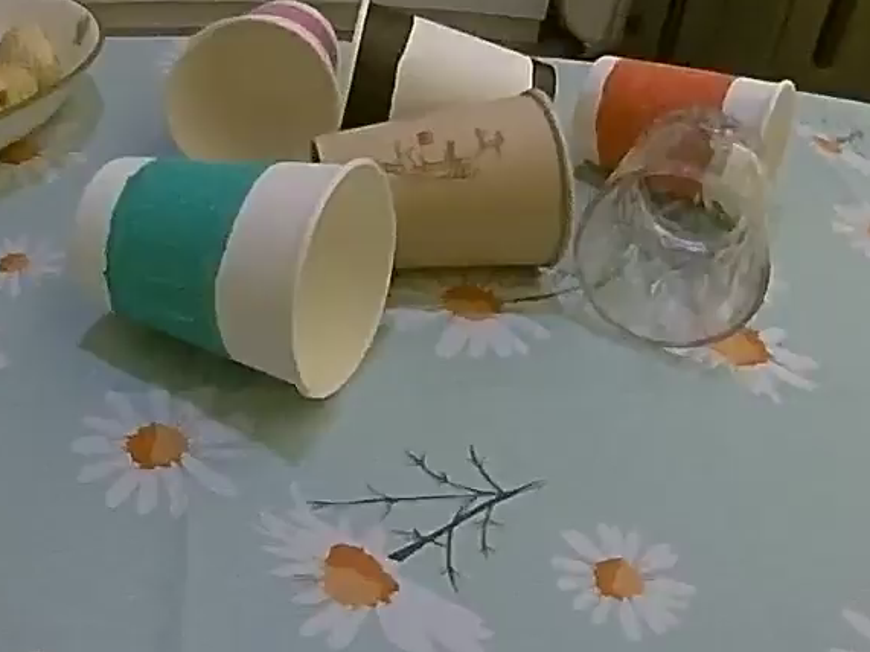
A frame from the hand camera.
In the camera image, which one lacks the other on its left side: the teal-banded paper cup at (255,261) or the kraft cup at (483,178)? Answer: the teal-banded paper cup
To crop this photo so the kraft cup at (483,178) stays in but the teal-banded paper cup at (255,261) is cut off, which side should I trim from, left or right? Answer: left
